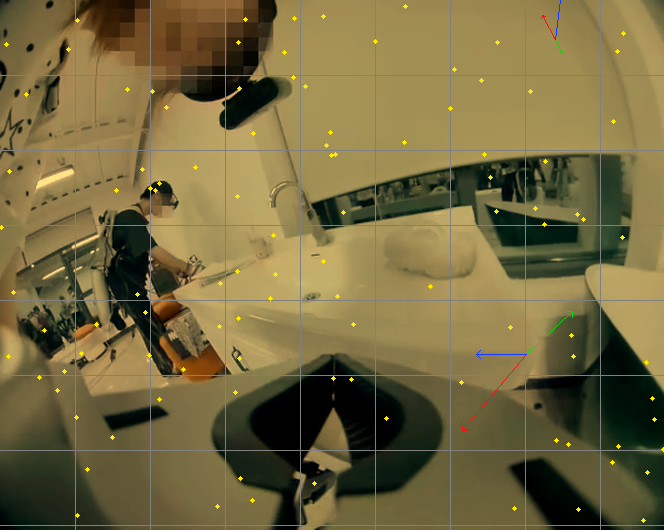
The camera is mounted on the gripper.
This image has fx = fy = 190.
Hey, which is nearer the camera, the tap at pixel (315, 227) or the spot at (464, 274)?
The spot at (464, 274).
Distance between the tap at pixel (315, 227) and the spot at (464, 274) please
44.5 cm.
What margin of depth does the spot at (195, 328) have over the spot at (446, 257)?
58.0 cm.
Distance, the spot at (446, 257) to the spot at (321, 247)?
43.1 cm.
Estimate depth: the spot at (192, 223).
122.1 cm.
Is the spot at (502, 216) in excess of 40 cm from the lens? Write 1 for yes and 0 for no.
1
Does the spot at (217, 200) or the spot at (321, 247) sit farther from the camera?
The spot at (217, 200).
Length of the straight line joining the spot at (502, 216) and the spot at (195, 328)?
177.3 cm.
